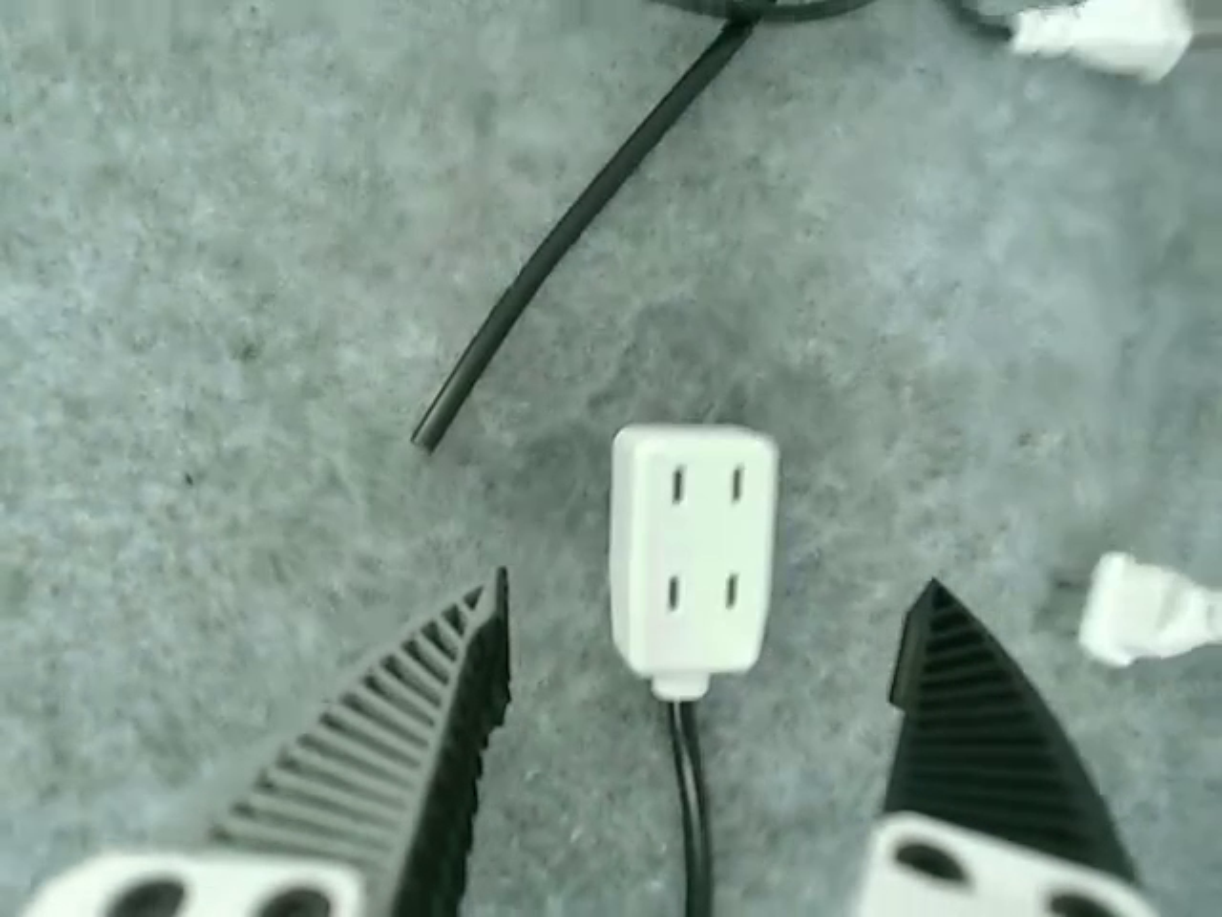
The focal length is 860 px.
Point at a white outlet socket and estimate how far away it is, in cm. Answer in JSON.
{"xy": [690, 554], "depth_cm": 16.8}
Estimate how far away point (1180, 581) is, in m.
0.20
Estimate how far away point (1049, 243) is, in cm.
21.4
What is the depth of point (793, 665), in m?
0.20
